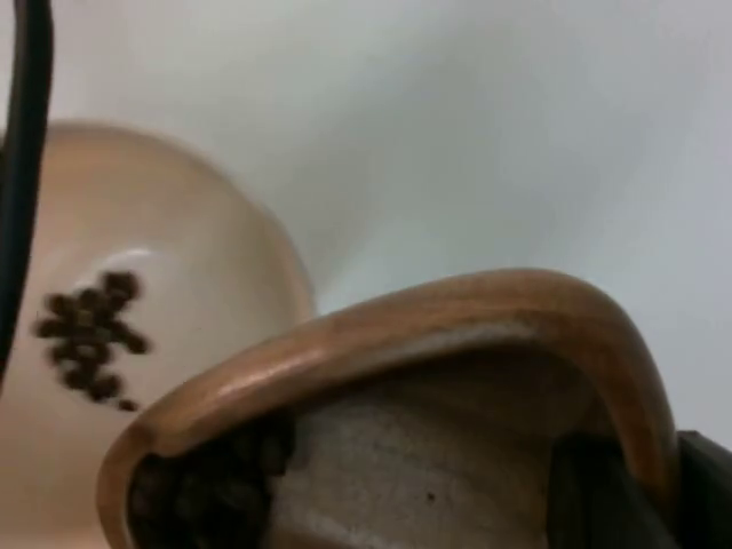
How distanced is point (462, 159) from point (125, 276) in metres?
0.190

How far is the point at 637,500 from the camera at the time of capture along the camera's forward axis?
0.093 metres

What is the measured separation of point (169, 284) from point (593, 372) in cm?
30.7

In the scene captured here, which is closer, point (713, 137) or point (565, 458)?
point (565, 458)

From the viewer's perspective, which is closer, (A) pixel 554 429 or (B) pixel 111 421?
(A) pixel 554 429

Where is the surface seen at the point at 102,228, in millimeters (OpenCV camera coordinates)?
(-132, -33, 354)

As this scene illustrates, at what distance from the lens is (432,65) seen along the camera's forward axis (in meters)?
0.380

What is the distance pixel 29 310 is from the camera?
1.182 feet

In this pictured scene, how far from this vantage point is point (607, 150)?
38.4 cm

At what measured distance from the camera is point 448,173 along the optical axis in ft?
1.245

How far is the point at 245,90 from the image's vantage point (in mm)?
374

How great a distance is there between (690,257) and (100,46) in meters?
0.336

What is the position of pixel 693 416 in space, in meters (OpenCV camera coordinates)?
(0.178, 0.066, 0.381)

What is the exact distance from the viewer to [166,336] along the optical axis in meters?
0.369

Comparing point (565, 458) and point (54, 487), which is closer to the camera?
point (565, 458)

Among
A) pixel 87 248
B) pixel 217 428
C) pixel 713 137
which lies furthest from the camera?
pixel 713 137

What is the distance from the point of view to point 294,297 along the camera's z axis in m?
0.373

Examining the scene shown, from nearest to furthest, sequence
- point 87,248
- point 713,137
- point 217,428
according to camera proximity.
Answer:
point 217,428
point 87,248
point 713,137

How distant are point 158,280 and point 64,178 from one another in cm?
7.5

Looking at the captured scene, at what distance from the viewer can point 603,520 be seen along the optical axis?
0.291ft

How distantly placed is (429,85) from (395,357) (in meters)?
0.311

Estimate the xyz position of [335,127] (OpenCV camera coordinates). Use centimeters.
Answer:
(-1.6, -9.0, 37.7)

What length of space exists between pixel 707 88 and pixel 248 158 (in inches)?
10.03
